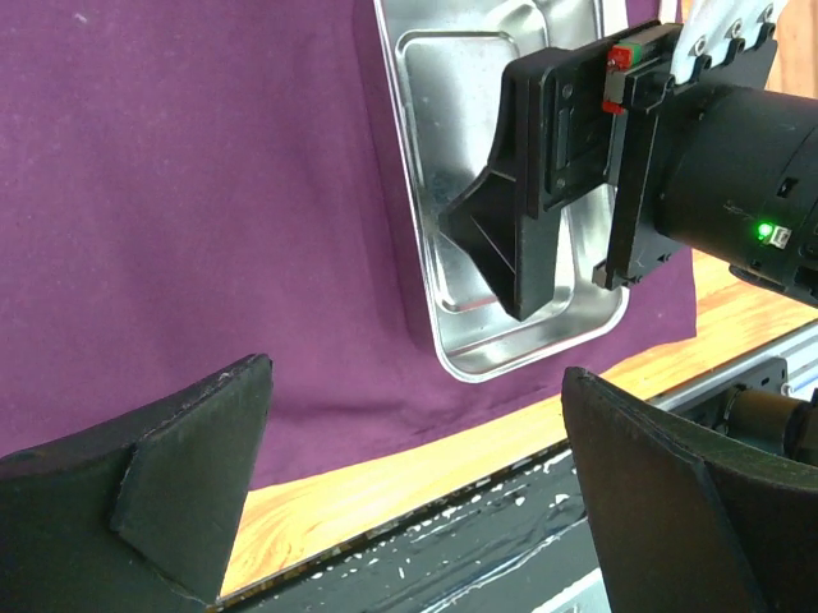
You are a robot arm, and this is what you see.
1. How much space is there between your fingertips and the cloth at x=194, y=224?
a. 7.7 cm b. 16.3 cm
b.
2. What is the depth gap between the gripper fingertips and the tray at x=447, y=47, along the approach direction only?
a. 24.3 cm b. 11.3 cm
a.
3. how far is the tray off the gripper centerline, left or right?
1.5 cm right.
